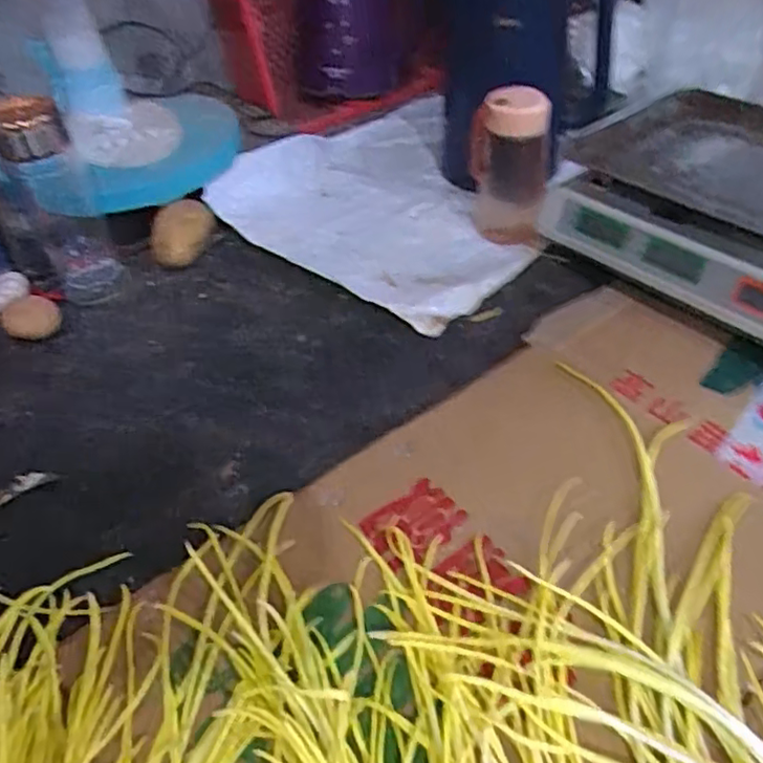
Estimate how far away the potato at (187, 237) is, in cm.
70.7
